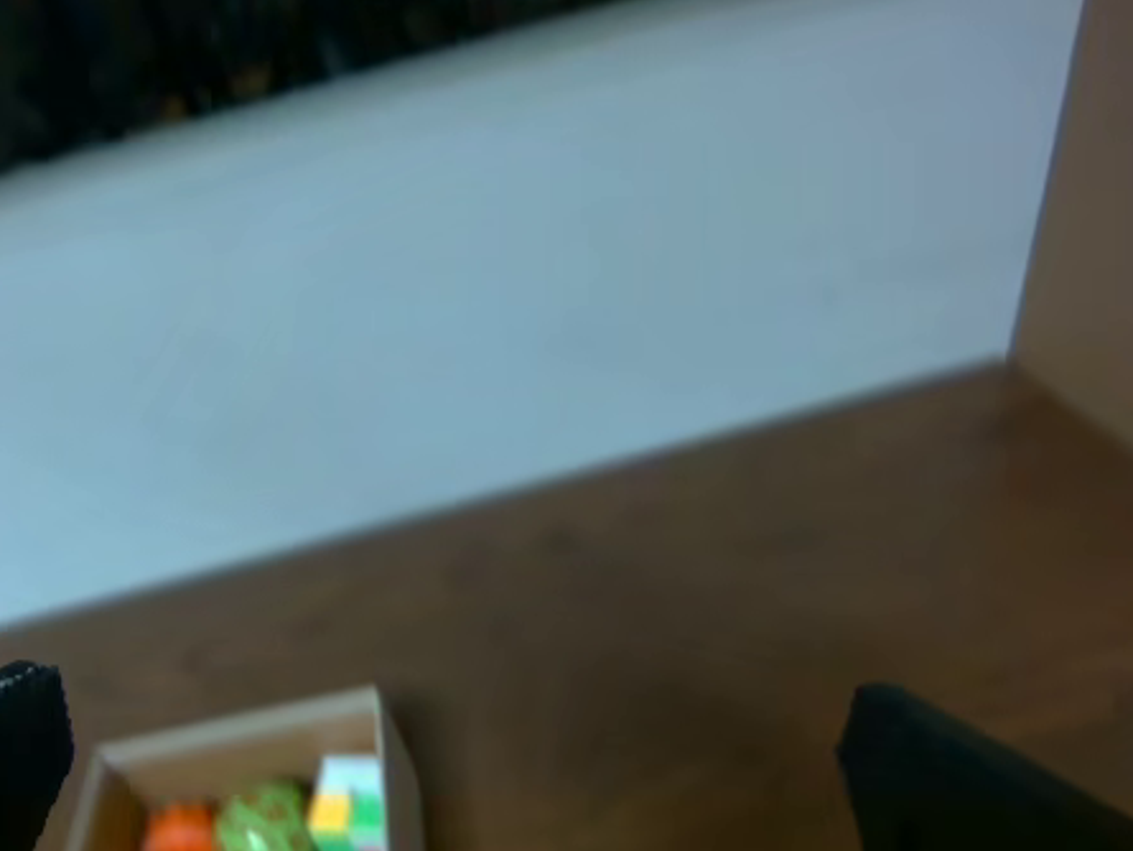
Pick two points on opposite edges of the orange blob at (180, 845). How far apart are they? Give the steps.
Physical span ≈ 4.5 cm
Opposite edges: (143, 845), (212, 845)
Span in pixels = 212 - 143 = 69 px
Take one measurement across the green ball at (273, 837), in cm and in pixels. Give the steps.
Physical span ≈ 5.7 cm
Opposite edges: (216, 850), (306, 830)
Span in pixels = √((306 - 216)² + (850 - 830)²) = 92 px
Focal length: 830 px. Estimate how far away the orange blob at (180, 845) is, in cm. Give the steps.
Distance = focal length · physical span / span in pixels = 830 · 4.5 / 69 = 54.1 cm
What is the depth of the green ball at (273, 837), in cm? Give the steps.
Distance = focal length · physical span / span in pixels = 830 · 5.7 / 92 = 51.4 cm
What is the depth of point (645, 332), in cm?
69.7
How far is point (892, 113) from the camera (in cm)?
62.3
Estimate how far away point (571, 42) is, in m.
0.558
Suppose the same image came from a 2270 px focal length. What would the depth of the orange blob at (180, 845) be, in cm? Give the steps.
Distance = focal length · physical span / span in pixels = 2270 · 4.5 / 69 = 148.0 cm
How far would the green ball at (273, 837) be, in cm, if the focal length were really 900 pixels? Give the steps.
Distance = focal length · physical span / span in pixels = 900 · 5.7 / 92 = 55.8 cm
